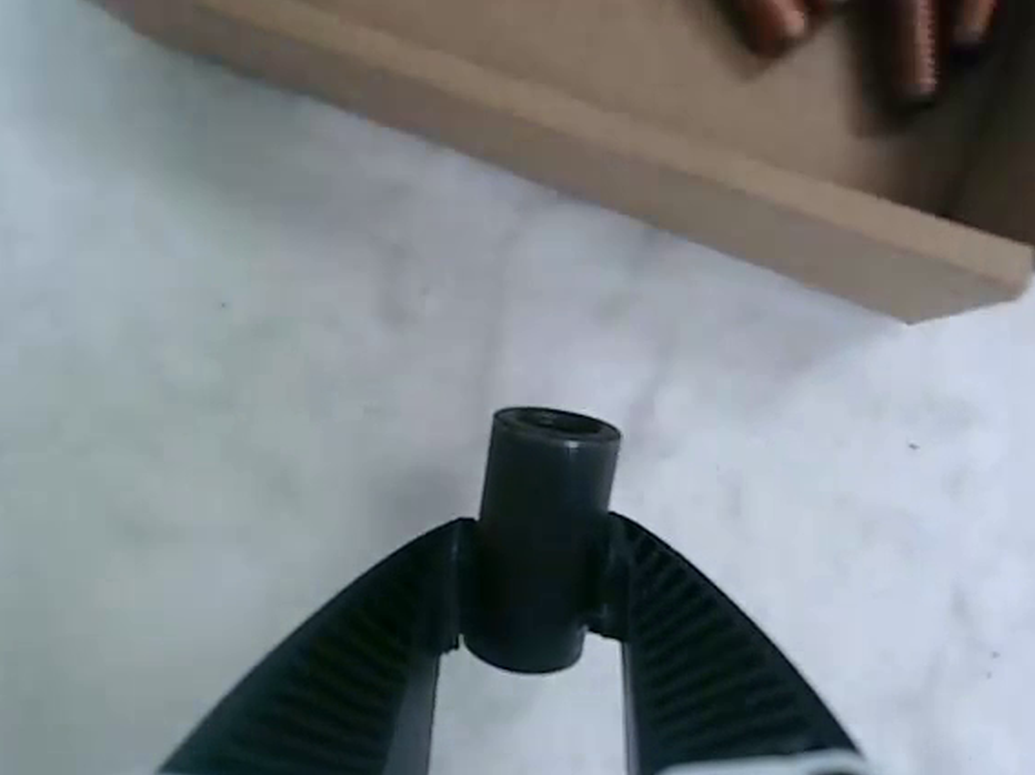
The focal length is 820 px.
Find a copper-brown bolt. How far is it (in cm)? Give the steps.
Location: (773, 22)
Edges: (744, 25), (808, 25)
Span in the image = 808 - 744 = 64 px
Real span ~ 1.2 cm
Depth = focal length * real span / span in the image = 820 * 1.2 / 64 = 15.4 cm
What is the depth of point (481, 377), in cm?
15.6
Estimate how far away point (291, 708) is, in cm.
8.9
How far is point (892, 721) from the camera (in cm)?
15.2
